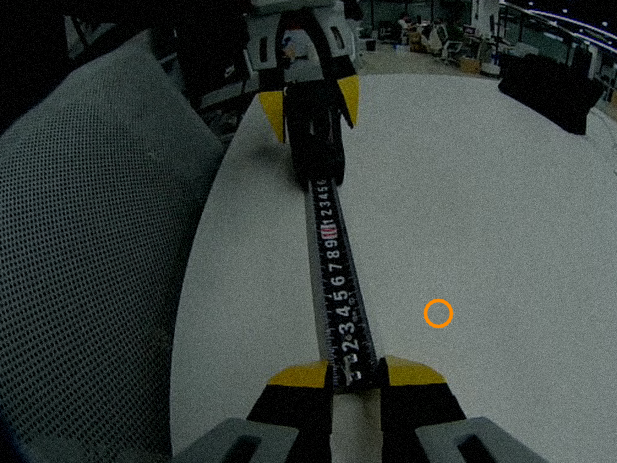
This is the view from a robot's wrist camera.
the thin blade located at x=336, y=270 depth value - 0.155 m
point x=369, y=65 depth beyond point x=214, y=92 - 2.389 m
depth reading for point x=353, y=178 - 0.233 m
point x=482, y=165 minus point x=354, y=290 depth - 0.077 m
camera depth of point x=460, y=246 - 0.159 m
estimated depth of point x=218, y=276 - 0.181 m
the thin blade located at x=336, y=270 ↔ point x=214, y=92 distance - 1.064 m
